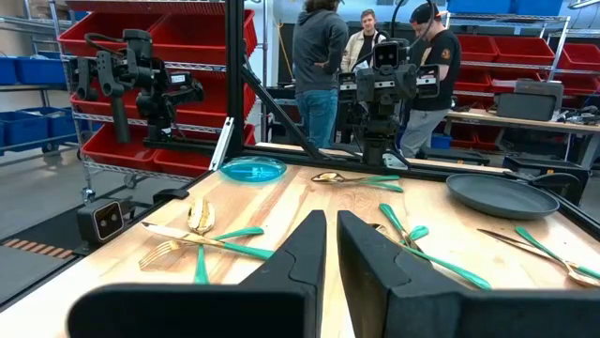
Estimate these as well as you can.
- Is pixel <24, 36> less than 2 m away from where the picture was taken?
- No.
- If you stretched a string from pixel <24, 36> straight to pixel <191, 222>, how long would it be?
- 4.39 m.
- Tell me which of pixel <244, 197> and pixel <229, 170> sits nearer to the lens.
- Pixel <244, 197>.
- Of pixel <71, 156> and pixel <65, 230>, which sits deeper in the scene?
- Pixel <71, 156>.
